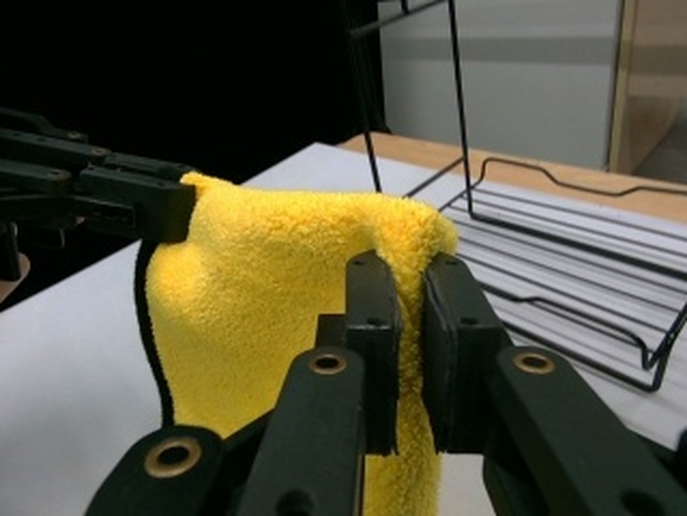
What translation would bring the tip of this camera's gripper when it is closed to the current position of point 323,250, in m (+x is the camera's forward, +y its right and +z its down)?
(0.014, -0.018, -0.008)

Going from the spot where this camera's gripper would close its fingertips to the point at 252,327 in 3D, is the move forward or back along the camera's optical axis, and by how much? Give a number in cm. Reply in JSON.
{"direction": "forward", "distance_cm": 3.6}

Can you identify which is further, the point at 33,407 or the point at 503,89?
the point at 503,89

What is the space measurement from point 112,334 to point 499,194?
0.39 m

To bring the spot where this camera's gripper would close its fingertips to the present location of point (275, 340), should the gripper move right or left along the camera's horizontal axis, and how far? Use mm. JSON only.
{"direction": "left", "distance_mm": 33}

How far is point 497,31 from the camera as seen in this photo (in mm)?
1436

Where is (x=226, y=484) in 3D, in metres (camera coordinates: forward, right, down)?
(0.055, -0.014, 0.027)

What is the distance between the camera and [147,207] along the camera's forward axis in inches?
6.90

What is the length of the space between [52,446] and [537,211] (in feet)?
1.40

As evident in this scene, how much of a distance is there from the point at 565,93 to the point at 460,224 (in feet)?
3.92

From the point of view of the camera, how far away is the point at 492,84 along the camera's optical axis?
1.55 metres

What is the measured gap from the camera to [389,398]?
0.252 ft

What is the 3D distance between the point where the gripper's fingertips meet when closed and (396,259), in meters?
0.01

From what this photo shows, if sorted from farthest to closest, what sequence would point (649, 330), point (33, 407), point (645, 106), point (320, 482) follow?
point (645, 106) > point (33, 407) > point (649, 330) > point (320, 482)

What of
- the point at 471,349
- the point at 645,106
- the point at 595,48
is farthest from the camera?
the point at 645,106

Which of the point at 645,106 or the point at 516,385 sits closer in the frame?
the point at 516,385

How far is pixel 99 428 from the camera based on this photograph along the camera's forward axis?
331 millimetres

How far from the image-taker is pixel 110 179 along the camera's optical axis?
0.17m

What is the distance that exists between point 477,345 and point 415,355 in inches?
0.91

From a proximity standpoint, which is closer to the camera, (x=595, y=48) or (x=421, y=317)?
(x=421, y=317)

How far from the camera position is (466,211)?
1.473 feet

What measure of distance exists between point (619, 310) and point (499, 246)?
111 millimetres

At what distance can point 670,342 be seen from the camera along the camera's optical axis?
0.23 metres

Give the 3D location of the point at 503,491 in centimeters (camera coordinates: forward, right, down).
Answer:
(6.4, 2.2, 3.3)

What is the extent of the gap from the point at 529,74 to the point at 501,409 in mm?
1591

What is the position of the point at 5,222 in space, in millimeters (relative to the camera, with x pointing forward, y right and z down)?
(164, -116, -12)

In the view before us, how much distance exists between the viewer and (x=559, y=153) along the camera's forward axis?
1.50 meters
